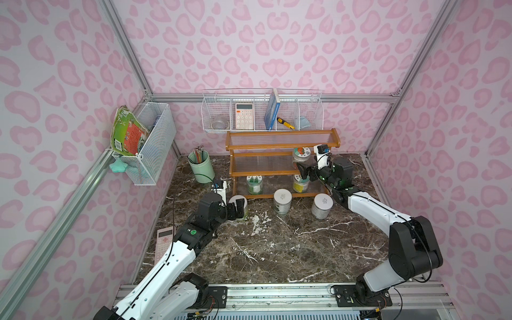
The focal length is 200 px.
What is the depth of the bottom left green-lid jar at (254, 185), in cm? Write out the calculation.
Actual size ≈ 10.6 cm
Edges: (254, 175), (254, 195)
Size in pixels = 195 - 175 = 20 px
Depth = focal length * actual size / size in pixels = 200 * 10.6 / 20 = 106.0 cm
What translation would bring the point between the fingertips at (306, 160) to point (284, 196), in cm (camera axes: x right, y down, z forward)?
-8.7, 16.3, 5.0
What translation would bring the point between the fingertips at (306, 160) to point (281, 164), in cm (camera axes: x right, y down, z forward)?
-8.2, 1.2, 25.6
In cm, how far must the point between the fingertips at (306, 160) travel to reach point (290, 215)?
28.5
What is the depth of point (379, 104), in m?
1.025
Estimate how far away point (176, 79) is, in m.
0.919
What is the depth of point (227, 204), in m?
0.687
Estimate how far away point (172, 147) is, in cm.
119.5
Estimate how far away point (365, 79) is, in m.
0.932
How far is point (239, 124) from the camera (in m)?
0.971
